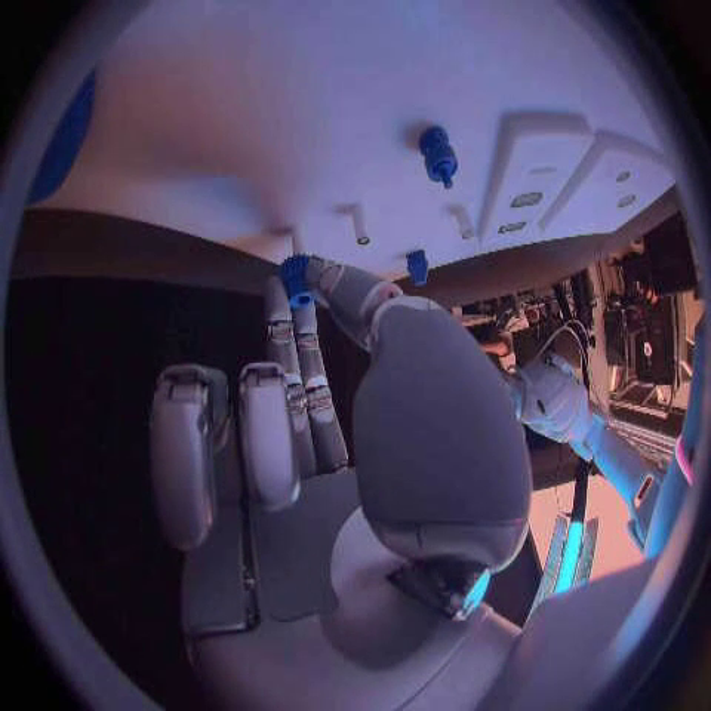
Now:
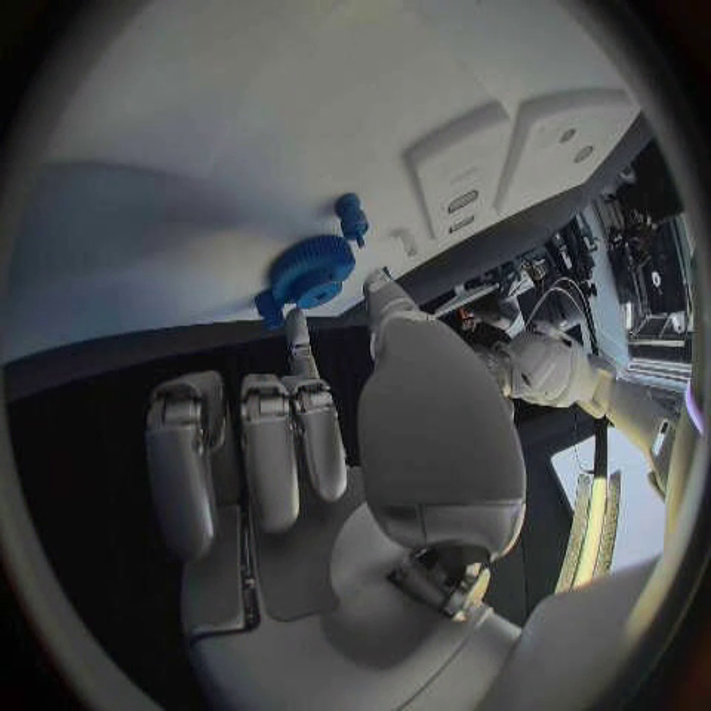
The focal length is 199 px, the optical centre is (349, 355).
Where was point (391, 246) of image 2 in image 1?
[443, 224]
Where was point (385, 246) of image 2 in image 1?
[437, 222]
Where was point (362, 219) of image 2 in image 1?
[451, 157]
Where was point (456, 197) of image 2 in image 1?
[524, 193]
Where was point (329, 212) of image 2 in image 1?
[413, 145]
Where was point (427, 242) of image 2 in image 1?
[471, 236]
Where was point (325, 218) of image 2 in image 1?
[406, 150]
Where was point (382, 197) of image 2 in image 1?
[465, 156]
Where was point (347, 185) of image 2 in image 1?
[440, 120]
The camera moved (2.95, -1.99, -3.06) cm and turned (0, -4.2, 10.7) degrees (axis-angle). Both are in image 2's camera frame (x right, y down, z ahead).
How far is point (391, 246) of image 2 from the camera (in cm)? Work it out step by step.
Same point in image 1: (443, 224)
Lens distortion: too large to triangulate
Depth by eye ≈ 16.0 cm
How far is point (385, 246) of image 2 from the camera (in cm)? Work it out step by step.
Same point in image 1: (437, 222)
Lens distortion: too large to triangulate
Depth by eye ≈ 15.8 cm
